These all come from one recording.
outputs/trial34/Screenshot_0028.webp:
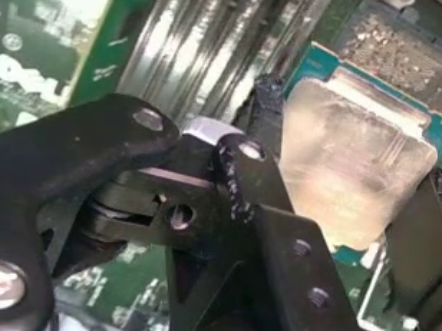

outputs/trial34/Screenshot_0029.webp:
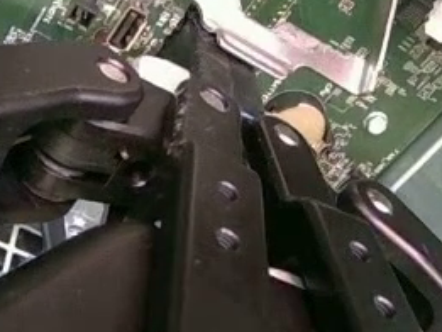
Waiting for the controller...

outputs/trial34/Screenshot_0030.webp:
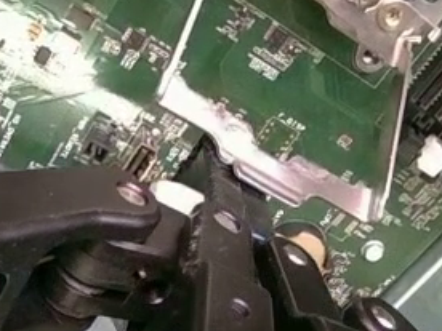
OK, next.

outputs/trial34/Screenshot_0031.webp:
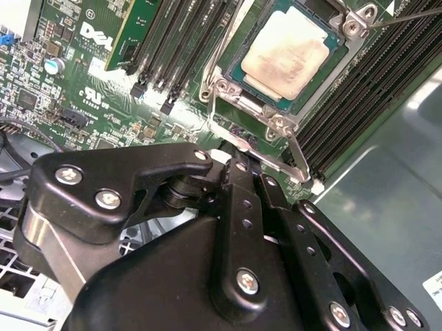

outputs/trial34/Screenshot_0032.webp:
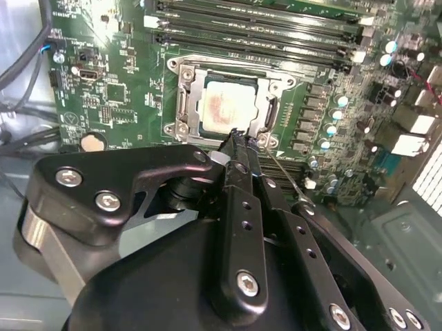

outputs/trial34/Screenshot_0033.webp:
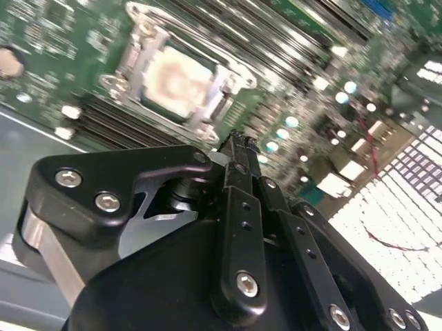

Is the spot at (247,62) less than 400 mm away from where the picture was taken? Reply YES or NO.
YES
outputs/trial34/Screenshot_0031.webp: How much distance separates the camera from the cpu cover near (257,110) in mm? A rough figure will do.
It's 185 mm away.
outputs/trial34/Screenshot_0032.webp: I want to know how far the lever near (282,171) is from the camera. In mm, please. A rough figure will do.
Close to 262 mm.
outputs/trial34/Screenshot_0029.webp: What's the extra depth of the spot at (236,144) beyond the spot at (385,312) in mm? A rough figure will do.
Just about 24 mm.
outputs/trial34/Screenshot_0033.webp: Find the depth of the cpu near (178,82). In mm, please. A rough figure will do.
I'd say 201 mm.
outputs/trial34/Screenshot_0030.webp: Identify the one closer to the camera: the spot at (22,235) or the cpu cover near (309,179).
The spot at (22,235), I think.
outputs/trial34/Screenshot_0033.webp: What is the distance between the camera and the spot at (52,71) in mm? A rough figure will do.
205 mm.
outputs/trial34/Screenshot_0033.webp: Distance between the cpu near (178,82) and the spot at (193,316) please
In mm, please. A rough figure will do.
Somewhere around 173 mm.
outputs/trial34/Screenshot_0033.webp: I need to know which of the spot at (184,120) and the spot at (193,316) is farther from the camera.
Farther: the spot at (184,120)
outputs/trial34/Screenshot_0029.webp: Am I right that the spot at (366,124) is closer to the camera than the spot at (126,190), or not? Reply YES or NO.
NO
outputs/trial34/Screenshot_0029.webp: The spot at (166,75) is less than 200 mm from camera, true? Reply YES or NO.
YES
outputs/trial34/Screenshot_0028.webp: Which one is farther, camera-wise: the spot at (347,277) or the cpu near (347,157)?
The more distant is the spot at (347,277).
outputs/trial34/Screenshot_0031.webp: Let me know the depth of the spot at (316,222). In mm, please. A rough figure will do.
Maybe 111 mm.
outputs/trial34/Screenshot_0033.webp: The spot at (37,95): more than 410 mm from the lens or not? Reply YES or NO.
NO
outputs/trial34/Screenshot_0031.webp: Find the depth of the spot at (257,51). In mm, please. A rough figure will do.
162 mm from the camera.
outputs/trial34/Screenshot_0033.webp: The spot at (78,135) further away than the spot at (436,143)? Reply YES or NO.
YES
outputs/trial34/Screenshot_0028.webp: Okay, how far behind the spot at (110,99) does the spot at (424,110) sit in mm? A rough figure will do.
Just about 31 mm.
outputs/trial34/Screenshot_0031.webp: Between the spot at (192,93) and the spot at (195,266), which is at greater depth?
The spot at (192,93) is more distant.
